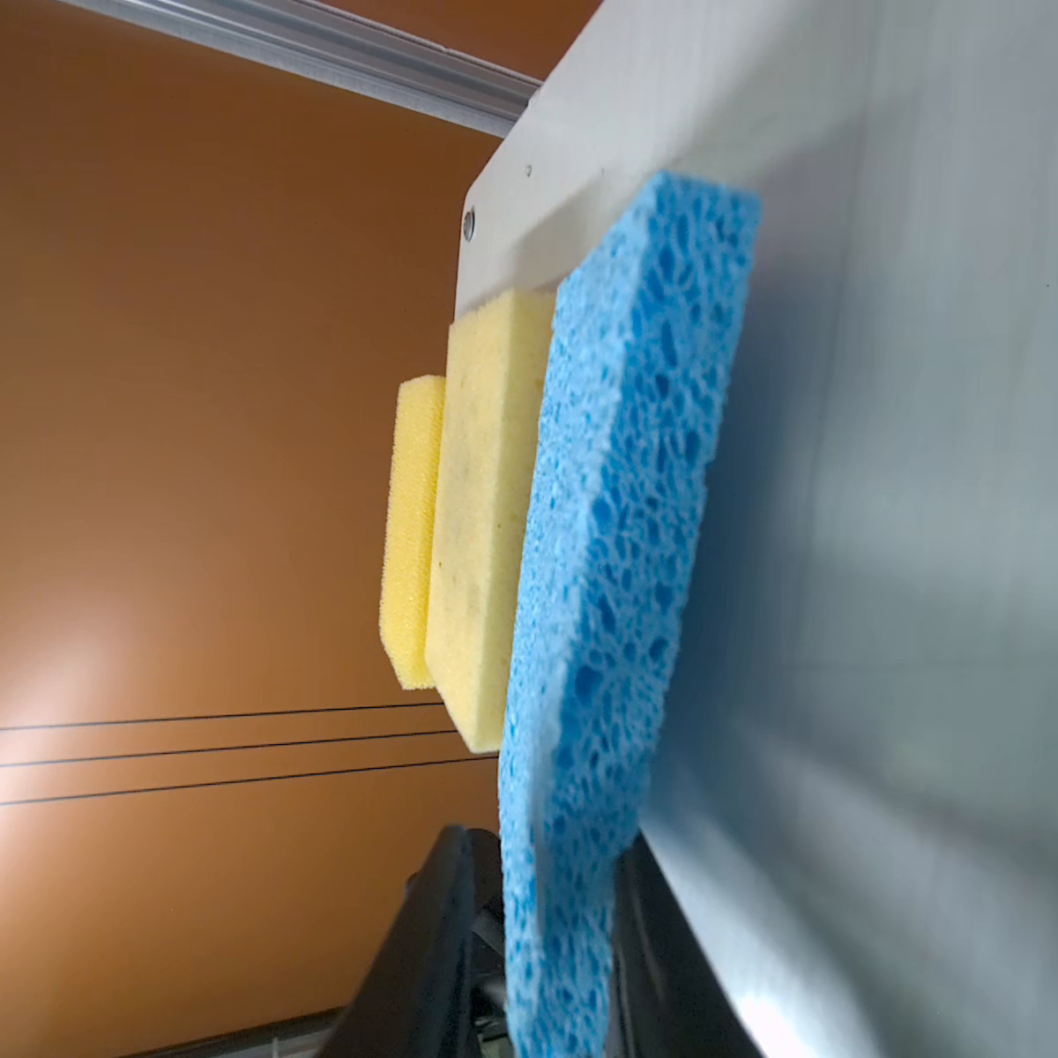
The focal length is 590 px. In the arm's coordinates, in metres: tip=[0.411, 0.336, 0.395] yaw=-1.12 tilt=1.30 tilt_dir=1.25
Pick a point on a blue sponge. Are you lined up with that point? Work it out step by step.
Blue sponge: pixel (654, 299)
Where the gripper would land if it went straight down: (531, 851)
Error right in the picture ≈ 0.043 m
Error up in the picture ≈ 0.067 m
Picture right, in the arm's axes = (cos(yaw), sin(yaw)) = (cos(-1.12), sin(-1.12)) = (0.436, -0.900)
Picture up, in the arm's axes = (-sin(yaw), cos(yaw)) = (0.900, 0.436)
Move = error right × picture right + error up × picture up = 0.043 × (0.436, -0.900) + 0.067 × (0.900, 0.436) = (0.079, -0.009) m
Goal = tip + move = (0.411, 0.336) + (0.079, -0.009) = (0.490, 0.327) m
Distance to move = √(0.079² + (-0.009)²) = 0.080 m
Lined up (within 0.02 m)? 0.080 ≥ 0.02, so no
